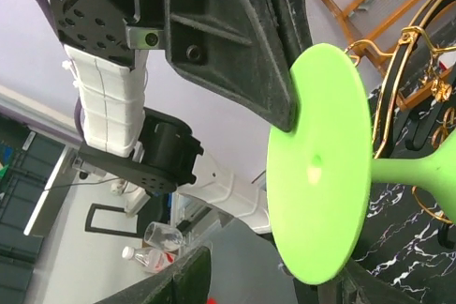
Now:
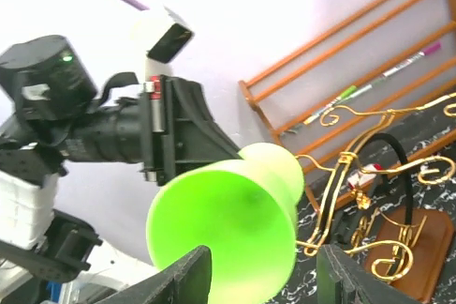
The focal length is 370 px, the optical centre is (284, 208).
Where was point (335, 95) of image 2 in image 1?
out of view
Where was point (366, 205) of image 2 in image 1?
[446, 96]
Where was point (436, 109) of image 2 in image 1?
out of view
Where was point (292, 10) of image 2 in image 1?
out of view
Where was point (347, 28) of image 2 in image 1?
out of view
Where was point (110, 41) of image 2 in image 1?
out of view
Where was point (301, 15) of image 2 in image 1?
out of view
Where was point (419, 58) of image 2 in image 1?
out of view
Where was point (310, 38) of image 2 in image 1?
out of view
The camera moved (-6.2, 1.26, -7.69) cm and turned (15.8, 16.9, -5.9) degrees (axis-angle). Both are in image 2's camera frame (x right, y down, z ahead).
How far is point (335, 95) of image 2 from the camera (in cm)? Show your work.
In image 1: out of view, so can't triangulate
Depth by eye ≈ 84.1 cm
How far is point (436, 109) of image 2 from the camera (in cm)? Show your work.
In image 1: out of view, so can't triangulate
Depth by eye ≈ 87.5 cm
